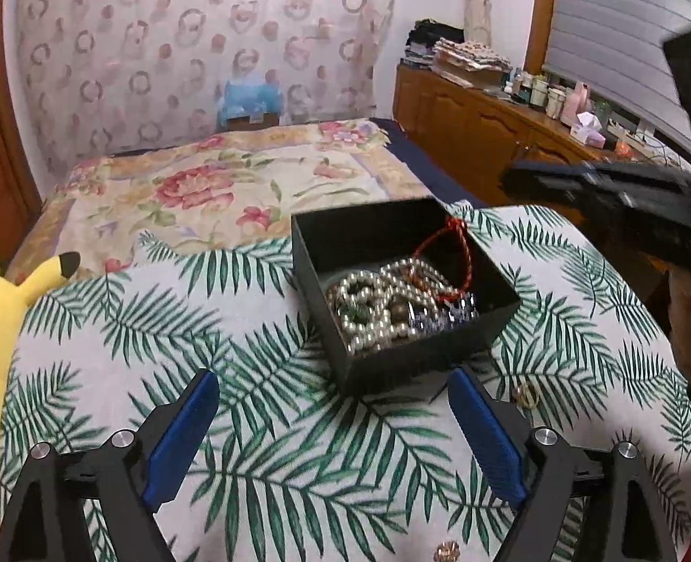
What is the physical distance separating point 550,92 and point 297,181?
136.9 cm

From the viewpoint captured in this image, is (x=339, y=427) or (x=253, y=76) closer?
(x=339, y=427)

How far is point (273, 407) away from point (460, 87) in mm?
1782

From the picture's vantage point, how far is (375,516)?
15.0 cm

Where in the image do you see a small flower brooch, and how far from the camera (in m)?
[447,553], 0.130 m

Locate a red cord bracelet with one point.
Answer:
[447,257]

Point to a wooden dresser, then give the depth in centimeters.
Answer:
[484,135], 139.5 centimeters

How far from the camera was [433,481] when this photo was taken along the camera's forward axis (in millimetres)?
165

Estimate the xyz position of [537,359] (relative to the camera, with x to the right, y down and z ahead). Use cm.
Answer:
(15.9, 6.4, 23.0)

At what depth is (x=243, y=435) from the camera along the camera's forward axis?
6.97 inches

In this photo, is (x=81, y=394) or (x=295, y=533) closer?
(x=295, y=533)

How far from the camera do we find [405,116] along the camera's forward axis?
6.481 feet

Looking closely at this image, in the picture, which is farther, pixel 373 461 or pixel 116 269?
pixel 116 269

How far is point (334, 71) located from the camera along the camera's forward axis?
1.720 meters

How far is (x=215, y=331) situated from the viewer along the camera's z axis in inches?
8.97

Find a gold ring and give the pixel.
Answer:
(526, 395)

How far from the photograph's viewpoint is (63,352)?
7.52 inches

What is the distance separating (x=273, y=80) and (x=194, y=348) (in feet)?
6.374

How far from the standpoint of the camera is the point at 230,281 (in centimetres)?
26.3

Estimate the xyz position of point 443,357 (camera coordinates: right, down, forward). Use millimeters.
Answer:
(66, 51, 208)

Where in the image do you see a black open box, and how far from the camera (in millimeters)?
[441, 347], 192 millimeters

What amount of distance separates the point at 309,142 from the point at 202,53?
1.011 meters

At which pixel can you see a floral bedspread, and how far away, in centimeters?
(230, 188), 91.8 centimeters
